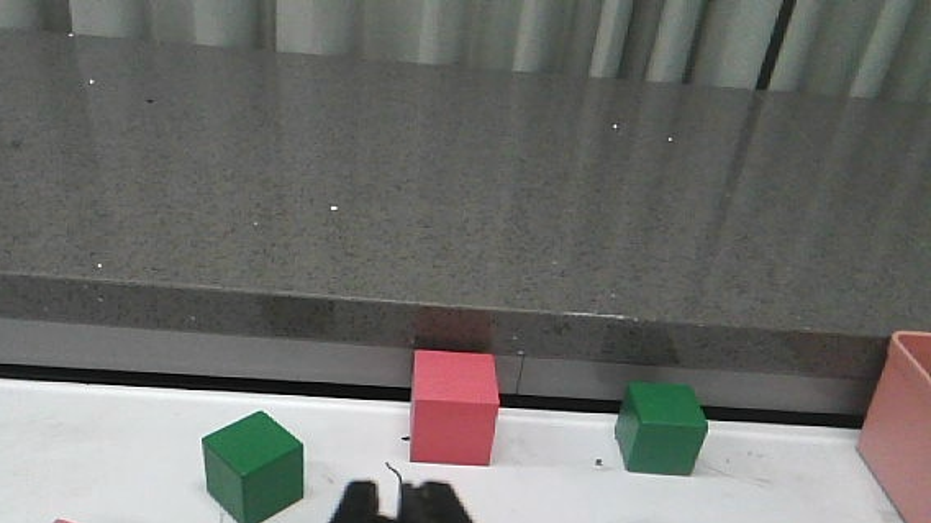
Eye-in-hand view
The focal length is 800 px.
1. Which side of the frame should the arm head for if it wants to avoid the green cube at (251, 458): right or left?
Right
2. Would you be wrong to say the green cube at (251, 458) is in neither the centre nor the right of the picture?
No
